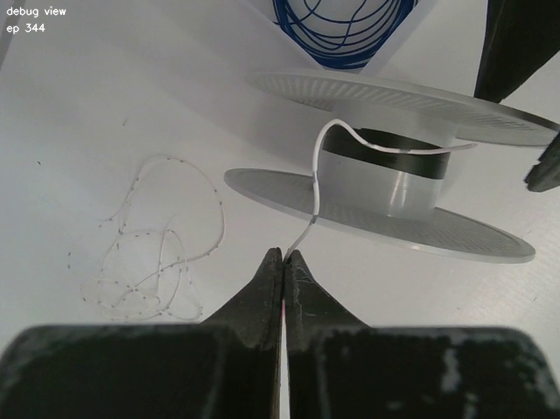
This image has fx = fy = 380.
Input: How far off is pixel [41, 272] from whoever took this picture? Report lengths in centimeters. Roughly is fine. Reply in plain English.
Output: From where the picture was taken, pixel [41, 272] is about 48cm away.
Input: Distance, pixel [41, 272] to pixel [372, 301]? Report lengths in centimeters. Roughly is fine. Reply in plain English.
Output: Pixel [41, 272] and pixel [372, 301] are 41cm apart.
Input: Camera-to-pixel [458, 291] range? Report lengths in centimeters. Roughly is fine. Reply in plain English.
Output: The estimated depth of pixel [458, 291] from the camera is 34cm.
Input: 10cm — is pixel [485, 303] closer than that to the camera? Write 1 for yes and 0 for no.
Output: 0
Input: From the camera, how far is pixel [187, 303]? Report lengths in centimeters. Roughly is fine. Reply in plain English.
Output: The z-distance from the camera to pixel [187, 303] is 42cm.
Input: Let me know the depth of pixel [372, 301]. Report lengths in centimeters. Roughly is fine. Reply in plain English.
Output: The camera depth at pixel [372, 301] is 37cm.
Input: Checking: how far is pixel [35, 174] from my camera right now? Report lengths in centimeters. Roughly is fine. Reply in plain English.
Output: The z-distance from the camera to pixel [35, 174] is 46cm.
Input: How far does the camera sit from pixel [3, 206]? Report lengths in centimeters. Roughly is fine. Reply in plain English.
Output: The camera is separated from pixel [3, 206] by 48cm.
